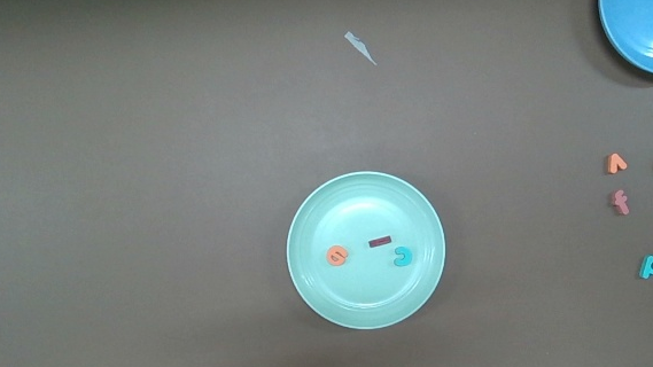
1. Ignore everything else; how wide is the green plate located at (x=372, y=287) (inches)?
7.7 inches
